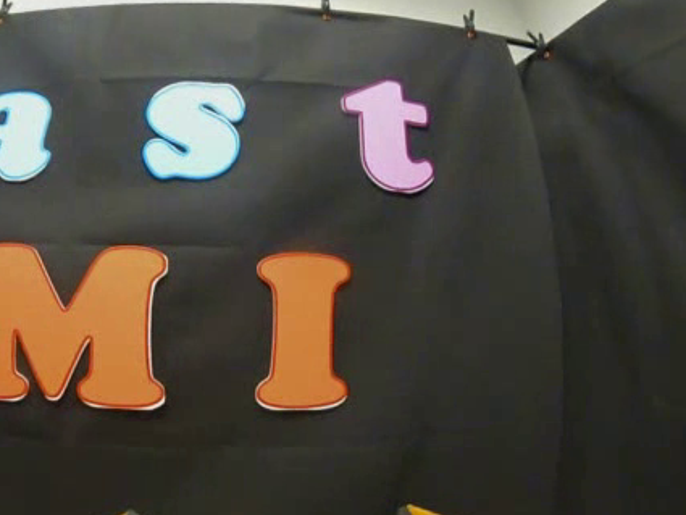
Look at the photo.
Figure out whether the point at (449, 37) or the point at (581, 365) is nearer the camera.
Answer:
the point at (581, 365)
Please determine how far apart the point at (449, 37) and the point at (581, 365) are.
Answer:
40.3 inches
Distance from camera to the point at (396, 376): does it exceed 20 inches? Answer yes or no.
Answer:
yes
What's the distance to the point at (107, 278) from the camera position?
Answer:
34.8 inches
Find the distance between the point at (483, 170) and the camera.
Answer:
46.5 inches
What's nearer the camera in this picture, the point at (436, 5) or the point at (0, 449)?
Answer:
the point at (0, 449)
